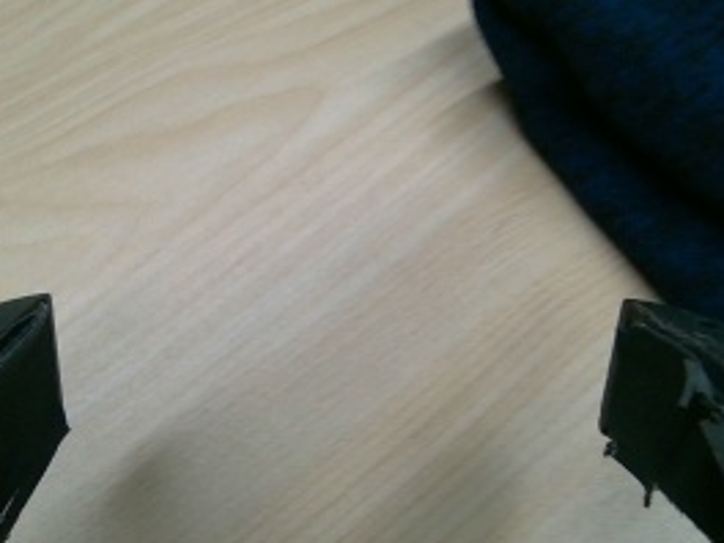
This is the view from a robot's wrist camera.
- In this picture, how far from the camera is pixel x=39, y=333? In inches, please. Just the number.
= 3.1
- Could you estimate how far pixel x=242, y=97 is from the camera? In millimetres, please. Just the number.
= 158
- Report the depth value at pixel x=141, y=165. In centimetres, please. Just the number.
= 14.4
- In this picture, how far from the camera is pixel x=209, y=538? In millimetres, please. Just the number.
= 107
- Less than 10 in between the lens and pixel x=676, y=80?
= Yes.
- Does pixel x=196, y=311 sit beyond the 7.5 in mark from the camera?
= No.
